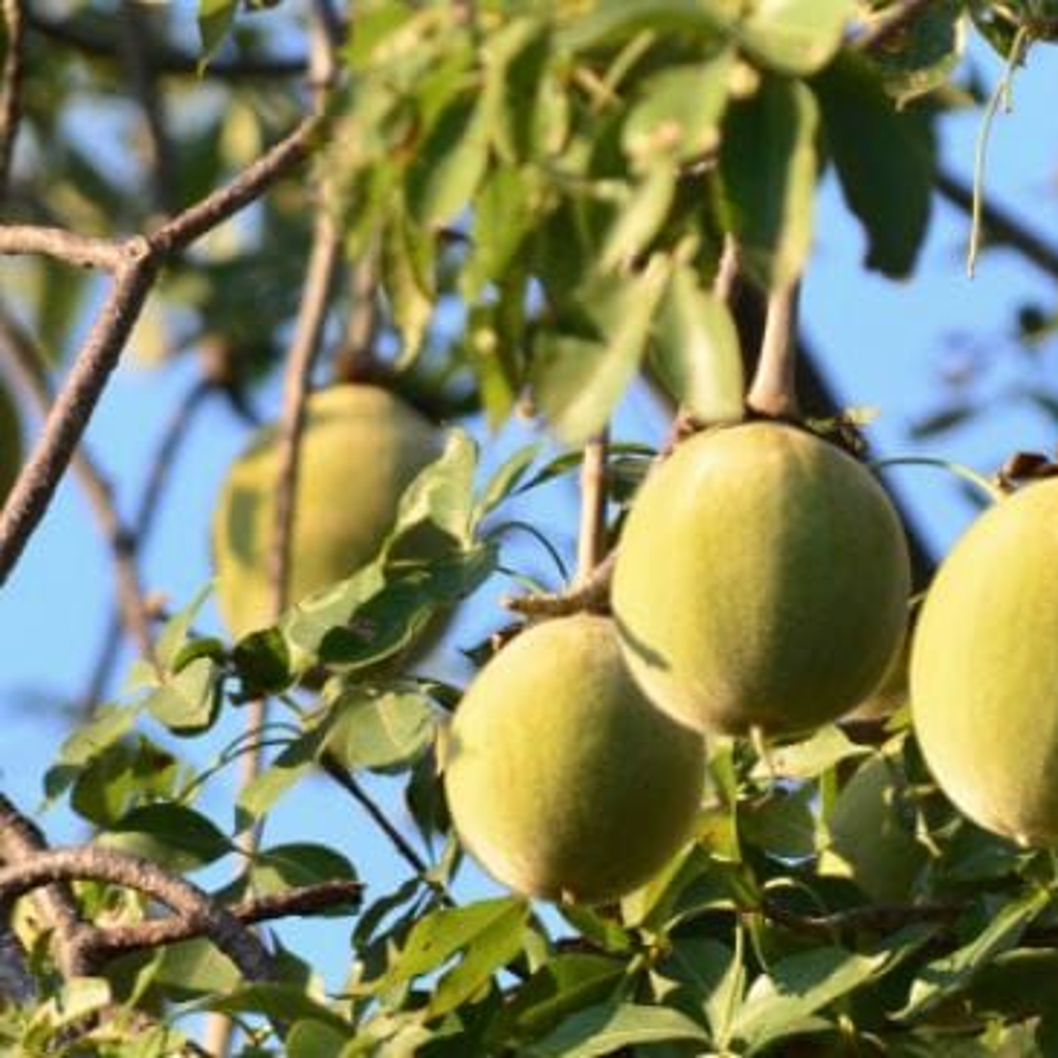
[request] Give the depth of the green fruit seen at <1047, 653> relative to the camera. [meters] Leave out the unit.
[reply] 2.42
[request] Not the pixel distance, the real one: how far is the green fruit seen at <1047, 653> from the green leaf seen at <879, 163> in meters? Leave out the unit.
[reply] 0.36
[request] Could you tell me how far apart the point at <865, 592> and the point at <523, 18> really are in meters? Leave out the unit.
[reply] 0.45
[request] How far does the green leaf seen at <879, 163> lie from the point of view of this shot in meters? Leave out the unit.
[reply] 2.12
[request] how far apart the point at <604, 201> and the point at <813, 821>
[meters] Leave out the unit.
[reply] 0.85
[request] Guess how far the point at <604, 201> is from the lens. [meters] Leave out the unit.
[reply] 2.07
[request] I want to know how far the point at <865, 592> is from the camera. [meters] Leave out the unit.
[reply] 2.45
[request] From the camera, how far is the point at <523, 18> in meters? Leave out the unit.
[reply] 2.07
